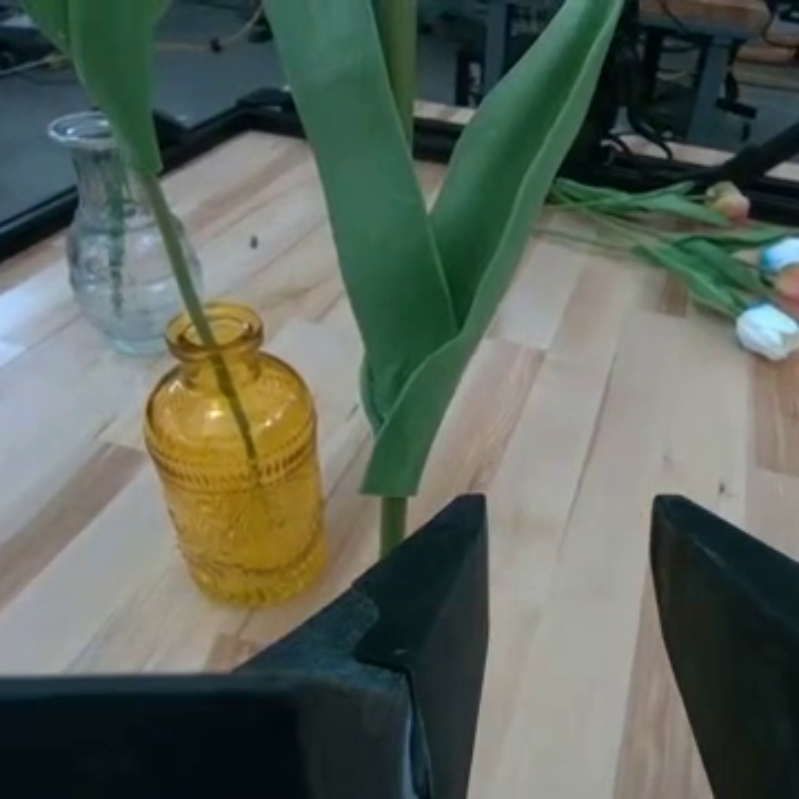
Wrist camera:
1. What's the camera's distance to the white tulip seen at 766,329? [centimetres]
~49.2 centimeters
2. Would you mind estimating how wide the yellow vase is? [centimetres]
~5.9 centimeters
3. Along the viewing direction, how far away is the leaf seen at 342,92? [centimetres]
~9.5 centimeters
